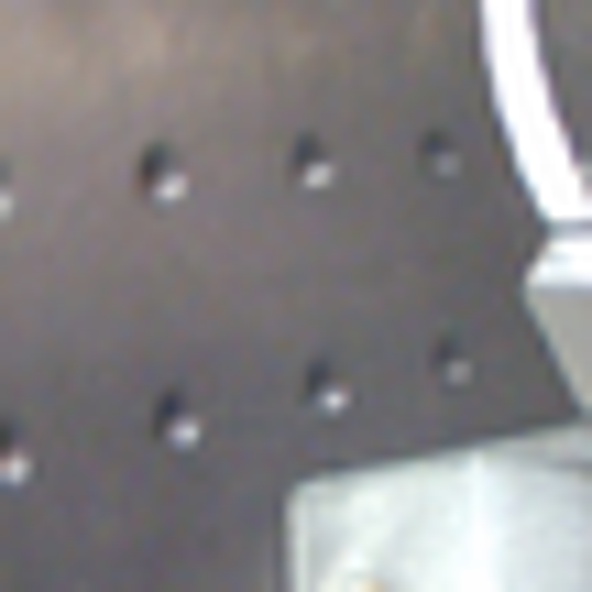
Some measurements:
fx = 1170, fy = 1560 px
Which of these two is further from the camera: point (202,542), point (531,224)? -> Point (531,224).
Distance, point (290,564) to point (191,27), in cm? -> 6.0 cm.
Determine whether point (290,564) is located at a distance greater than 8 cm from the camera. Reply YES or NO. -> YES.
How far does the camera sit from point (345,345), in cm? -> 17.5 cm.
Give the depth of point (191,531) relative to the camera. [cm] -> 16.0 cm.
